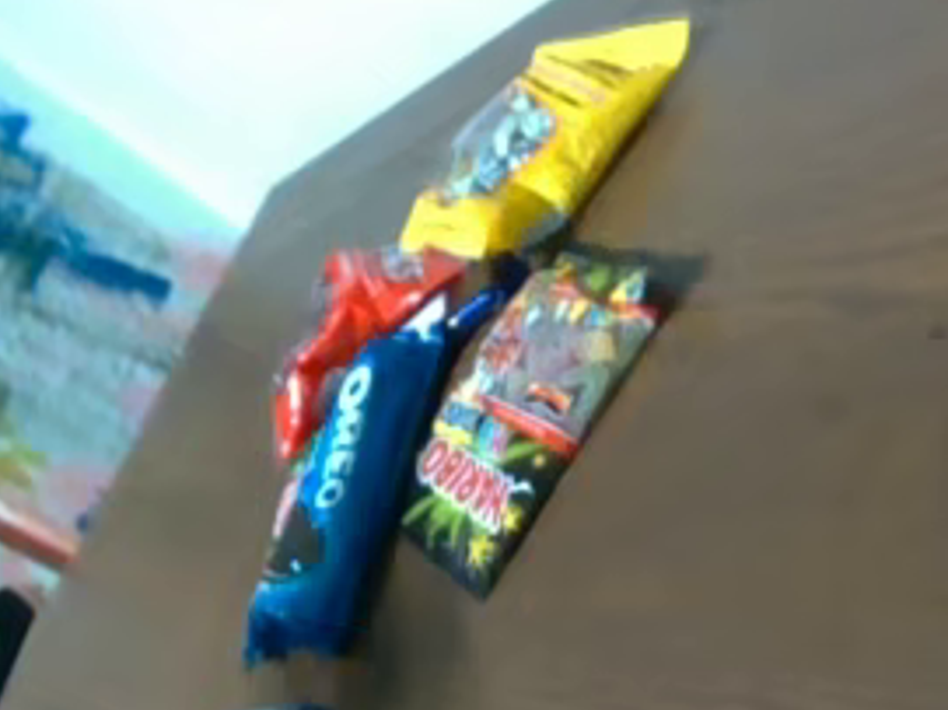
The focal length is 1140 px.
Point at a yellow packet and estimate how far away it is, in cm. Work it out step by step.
Location: (543, 134)
Endpoints: (457, 252), (625, 29)
Size in pixels = √((625 - 457)² + (252 - 29)²) = 279 px
Actual size ≈ 14.5 cm
Depth = focal length × actual size / size in pixels = 1140 × 14.5 / 279 = 59.2 cm
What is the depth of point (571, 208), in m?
0.556
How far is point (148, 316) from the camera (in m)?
1.309
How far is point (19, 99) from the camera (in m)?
1.220
